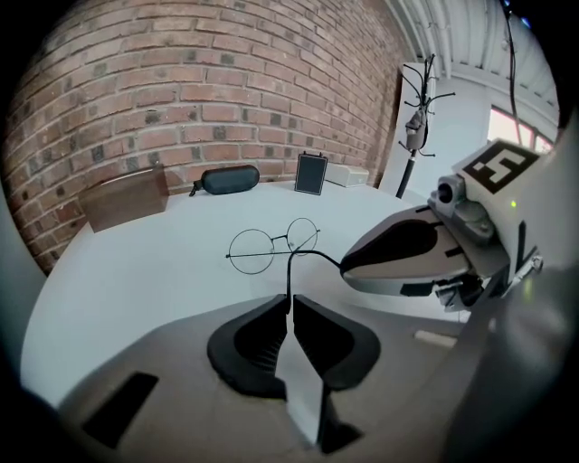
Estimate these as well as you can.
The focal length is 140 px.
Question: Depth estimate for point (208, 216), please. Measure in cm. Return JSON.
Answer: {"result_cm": 25.5}

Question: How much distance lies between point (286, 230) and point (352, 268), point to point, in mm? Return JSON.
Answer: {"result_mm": 150}

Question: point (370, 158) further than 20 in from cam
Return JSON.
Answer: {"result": true}

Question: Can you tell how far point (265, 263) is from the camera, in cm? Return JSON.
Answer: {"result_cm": 17.7}

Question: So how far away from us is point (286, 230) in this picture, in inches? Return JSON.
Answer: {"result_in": 9.8}

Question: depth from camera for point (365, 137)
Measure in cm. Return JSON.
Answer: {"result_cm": 76.2}

